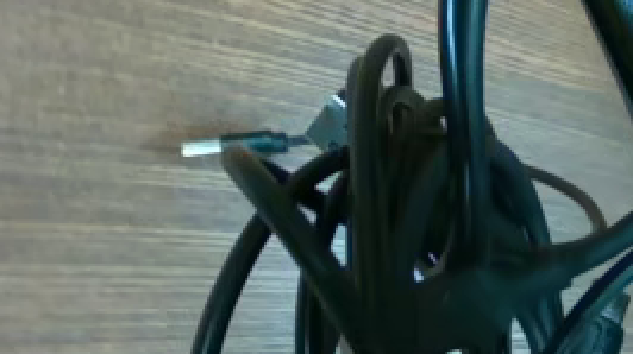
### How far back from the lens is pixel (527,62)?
roughly 34.9cm

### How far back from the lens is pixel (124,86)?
roughly 25.4cm

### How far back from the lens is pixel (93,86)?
roughly 24.8cm

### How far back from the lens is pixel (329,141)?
roughly 29.1cm

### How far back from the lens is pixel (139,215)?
roughly 25.6cm

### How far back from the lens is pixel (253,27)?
roughly 27.7cm

